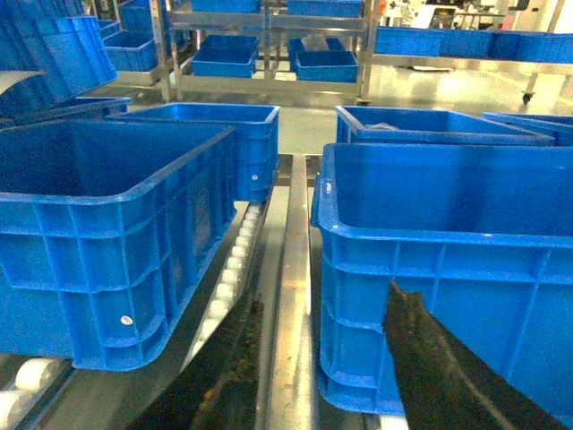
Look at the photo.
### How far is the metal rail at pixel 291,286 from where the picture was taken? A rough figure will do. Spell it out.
Forty-five centimetres

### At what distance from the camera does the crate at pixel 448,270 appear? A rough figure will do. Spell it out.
Twenty-four centimetres

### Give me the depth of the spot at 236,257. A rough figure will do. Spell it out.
Fifty-five centimetres

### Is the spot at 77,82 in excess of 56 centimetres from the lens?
Yes

